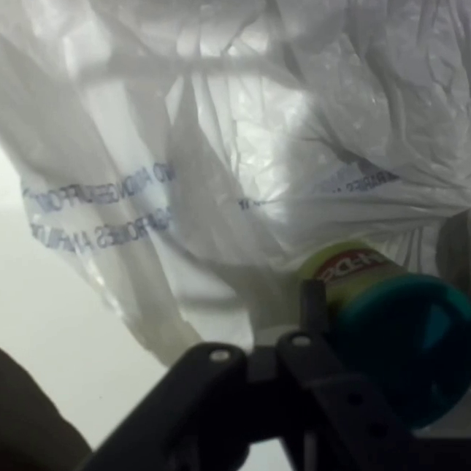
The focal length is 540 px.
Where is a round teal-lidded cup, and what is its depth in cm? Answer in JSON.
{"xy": [404, 342], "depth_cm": 15.9}
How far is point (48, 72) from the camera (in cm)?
15.2
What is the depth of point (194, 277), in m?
0.161
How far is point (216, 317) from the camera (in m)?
0.167
